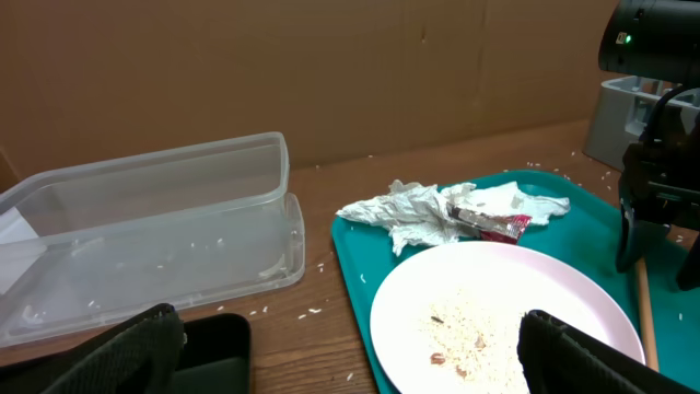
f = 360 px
Moving the white plate at 501,269 the greatest distance sideways to touch a side border, which border, right or left, would it touch? Return JSON. Answer: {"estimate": "left"}
If the wrist turned the camera away from the teal tray at 576,240, would it be turning left or right? Return JSON. Answer: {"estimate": "left"}
After a quarter turn to the right, which edge would the white plate at 501,269 be closer to, the top or bottom? Return JSON. Answer: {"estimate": "bottom"}
